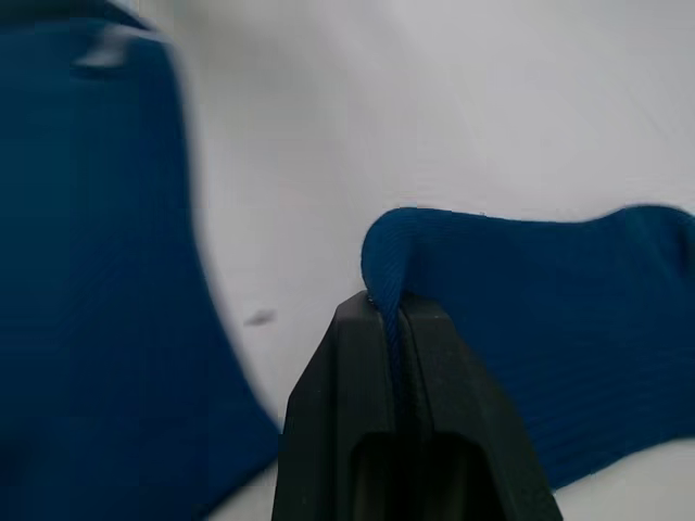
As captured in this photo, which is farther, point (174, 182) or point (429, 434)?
point (174, 182)

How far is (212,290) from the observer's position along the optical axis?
0.126 m

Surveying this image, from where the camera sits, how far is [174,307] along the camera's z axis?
117mm

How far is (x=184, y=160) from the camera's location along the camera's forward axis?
0.484ft

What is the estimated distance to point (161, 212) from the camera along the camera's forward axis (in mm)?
135

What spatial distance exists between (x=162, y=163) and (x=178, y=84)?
0.040 meters

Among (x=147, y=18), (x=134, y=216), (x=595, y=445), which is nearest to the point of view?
(x=595, y=445)

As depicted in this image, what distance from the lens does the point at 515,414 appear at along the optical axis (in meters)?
0.063

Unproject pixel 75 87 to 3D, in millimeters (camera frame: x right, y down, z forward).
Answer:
(-99, -63, 153)

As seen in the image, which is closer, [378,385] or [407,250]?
[378,385]

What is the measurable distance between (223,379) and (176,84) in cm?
11.8

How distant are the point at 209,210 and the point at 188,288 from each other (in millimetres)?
33

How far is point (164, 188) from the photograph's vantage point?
0.140m

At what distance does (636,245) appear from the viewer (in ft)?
0.440

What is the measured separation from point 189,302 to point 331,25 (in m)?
0.154

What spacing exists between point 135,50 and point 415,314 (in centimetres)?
15.9

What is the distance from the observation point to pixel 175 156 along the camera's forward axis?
14.7 centimetres

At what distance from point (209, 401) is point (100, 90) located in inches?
4.82

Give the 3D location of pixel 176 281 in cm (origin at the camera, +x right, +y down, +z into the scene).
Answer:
(-4.8, 0.6, 12.1)

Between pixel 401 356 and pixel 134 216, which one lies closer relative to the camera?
pixel 401 356

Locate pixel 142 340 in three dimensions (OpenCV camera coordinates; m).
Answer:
(-0.053, 0.021, 0.109)

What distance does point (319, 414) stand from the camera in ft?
0.204

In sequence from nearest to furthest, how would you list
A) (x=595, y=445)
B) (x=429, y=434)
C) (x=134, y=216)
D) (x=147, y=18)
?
1. (x=429, y=434)
2. (x=595, y=445)
3. (x=134, y=216)
4. (x=147, y=18)
